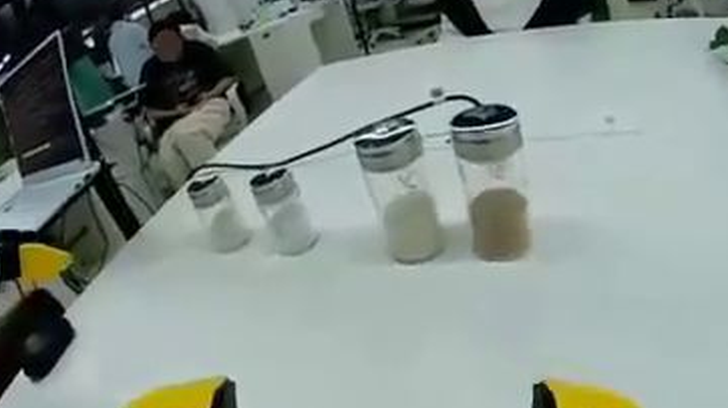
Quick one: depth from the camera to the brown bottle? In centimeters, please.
31.7 centimeters

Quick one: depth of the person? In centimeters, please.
209.5 centimeters

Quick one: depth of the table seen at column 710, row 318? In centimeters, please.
22.7 centimeters

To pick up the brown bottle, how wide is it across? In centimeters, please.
4.8 centimeters

